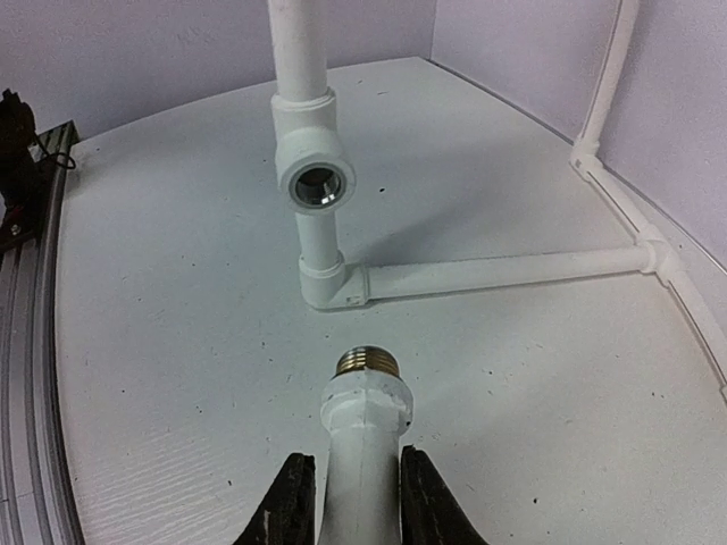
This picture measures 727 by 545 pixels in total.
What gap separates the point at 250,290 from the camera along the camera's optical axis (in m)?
0.326

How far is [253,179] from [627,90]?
528 millimetres

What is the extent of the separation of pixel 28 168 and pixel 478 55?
2.531ft

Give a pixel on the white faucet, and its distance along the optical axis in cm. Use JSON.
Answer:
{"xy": [364, 442], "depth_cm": 8.7}

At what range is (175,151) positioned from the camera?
48.3 centimetres

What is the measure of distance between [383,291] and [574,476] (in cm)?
20.5

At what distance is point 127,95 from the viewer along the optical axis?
0.546 meters

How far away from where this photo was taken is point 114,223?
1.267 ft

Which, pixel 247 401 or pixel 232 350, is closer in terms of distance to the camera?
pixel 247 401

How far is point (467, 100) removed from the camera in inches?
23.39

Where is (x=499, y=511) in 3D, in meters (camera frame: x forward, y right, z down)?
(0.208, 0.092, 0.153)

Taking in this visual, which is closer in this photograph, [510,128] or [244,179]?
[244,179]

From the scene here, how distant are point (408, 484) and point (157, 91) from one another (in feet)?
2.317

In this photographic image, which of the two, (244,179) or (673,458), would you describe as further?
(244,179)

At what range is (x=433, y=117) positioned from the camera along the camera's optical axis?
1.786 ft

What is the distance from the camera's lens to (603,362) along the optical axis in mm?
277

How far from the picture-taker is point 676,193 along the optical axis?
41.3cm

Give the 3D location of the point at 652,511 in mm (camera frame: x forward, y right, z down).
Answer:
(191, 217, 174)
